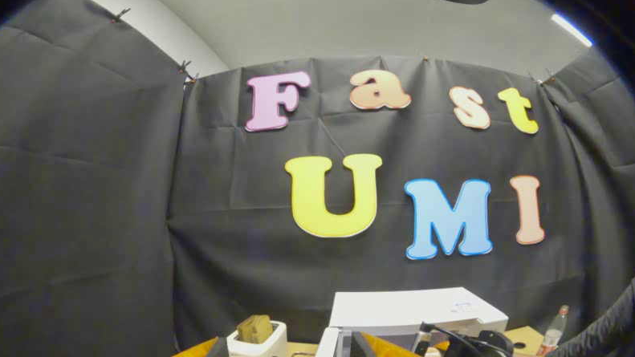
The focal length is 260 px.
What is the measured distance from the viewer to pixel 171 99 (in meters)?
1.007

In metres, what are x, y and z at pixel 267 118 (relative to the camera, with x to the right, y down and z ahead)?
(-0.206, -0.303, 1.077)

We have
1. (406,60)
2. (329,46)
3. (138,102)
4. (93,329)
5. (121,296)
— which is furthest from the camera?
(329,46)

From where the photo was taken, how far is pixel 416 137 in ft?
3.226

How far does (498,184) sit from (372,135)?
0.579 meters

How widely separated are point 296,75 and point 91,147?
937 mm

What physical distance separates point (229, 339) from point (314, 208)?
565 millimetres

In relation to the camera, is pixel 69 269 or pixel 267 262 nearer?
pixel 69 269

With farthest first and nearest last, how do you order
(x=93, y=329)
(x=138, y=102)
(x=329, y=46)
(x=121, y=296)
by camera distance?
(x=329, y=46), (x=138, y=102), (x=121, y=296), (x=93, y=329)

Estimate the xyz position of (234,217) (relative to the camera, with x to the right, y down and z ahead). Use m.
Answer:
(-0.311, 0.158, 0.909)

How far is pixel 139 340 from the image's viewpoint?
56.0 cm

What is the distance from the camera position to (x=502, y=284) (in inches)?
29.85

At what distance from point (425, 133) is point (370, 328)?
0.849 meters

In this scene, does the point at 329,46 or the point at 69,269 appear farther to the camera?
the point at 329,46

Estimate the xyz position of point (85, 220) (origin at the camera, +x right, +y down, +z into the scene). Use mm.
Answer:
(-695, 99, 531)

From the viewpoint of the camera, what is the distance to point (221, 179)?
969 mm

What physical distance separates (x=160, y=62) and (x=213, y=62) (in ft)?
5.753

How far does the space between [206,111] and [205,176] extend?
15.06 inches

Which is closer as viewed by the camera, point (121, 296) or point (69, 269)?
point (69, 269)

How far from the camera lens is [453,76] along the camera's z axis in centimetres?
111.1

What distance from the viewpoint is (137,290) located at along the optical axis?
645 mm

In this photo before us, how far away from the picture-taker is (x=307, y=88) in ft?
3.677

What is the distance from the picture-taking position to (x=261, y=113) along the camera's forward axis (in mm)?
1087
